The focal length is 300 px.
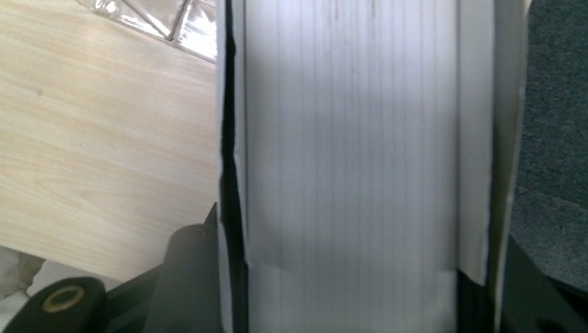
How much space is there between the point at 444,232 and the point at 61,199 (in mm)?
332

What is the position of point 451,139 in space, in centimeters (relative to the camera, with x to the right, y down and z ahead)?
(3.3, -0.6, 6.2)

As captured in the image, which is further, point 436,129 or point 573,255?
point 573,255

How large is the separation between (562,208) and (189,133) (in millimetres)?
1175

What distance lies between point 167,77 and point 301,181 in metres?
0.250

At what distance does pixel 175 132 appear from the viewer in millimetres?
275

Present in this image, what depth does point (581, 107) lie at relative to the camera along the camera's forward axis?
92.0 cm

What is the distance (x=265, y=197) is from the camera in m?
0.064

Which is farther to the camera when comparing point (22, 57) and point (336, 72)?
point (22, 57)

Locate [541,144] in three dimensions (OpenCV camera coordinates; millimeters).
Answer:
(774, -66, 934)

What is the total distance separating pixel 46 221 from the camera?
28.4 centimetres

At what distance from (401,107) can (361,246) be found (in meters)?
0.030

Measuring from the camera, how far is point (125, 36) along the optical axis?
266 millimetres

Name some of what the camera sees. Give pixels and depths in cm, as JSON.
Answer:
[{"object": "organizer", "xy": [158, 21], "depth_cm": 26.4}]

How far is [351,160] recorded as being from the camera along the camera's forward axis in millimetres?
63

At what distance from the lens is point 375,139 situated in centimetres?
6.3

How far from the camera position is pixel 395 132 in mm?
62
